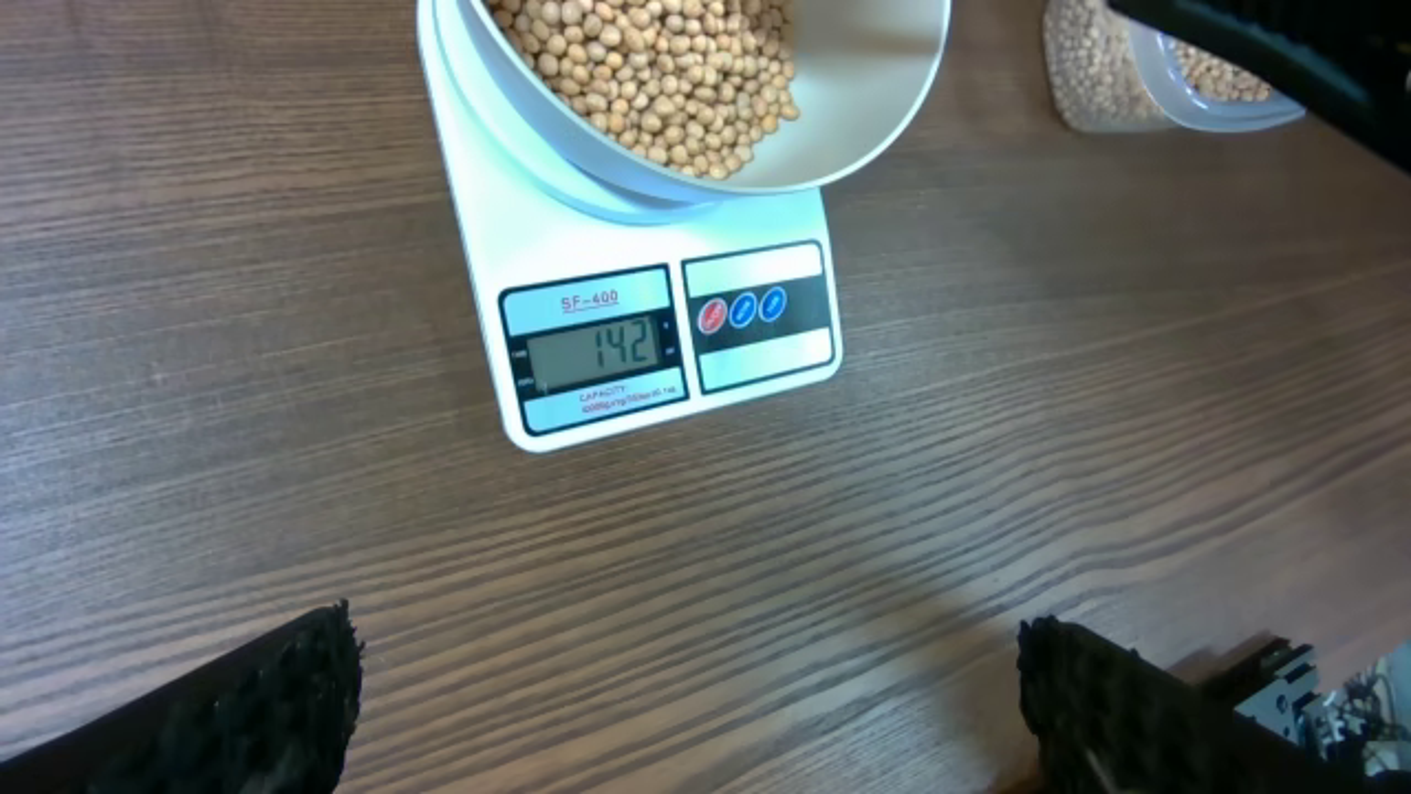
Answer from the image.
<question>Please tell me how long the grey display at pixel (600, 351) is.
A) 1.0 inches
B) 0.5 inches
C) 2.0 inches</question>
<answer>C)</answer>
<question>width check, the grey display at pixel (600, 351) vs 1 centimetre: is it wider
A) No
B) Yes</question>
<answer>B)</answer>
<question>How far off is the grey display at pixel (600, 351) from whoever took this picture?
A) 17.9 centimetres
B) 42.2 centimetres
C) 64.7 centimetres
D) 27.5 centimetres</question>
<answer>D)</answer>
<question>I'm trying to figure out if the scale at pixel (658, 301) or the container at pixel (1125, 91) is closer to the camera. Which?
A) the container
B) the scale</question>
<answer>B)</answer>
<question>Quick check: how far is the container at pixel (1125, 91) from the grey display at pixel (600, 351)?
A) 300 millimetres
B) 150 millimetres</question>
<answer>A)</answer>
